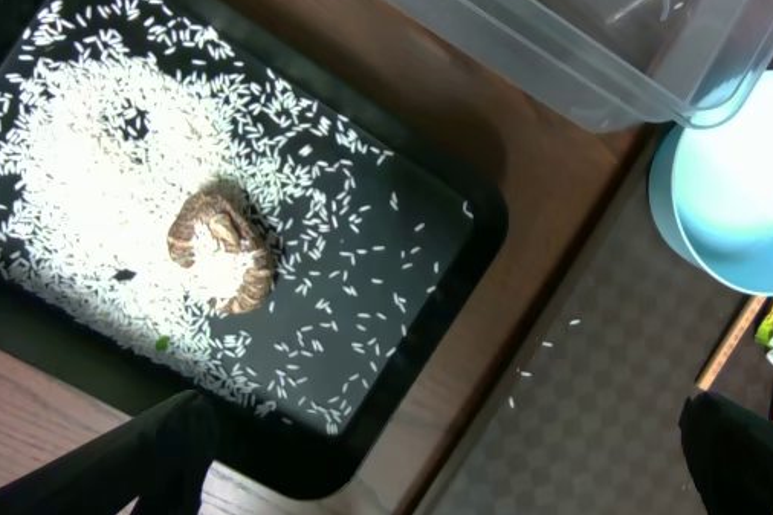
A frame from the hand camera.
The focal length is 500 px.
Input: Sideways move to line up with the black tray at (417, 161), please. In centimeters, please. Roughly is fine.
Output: 2 cm to the left
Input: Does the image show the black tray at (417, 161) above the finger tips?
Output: yes
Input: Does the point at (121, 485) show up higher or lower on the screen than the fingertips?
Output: lower
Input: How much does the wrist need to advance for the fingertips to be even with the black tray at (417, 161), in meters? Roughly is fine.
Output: approximately 0.20 m
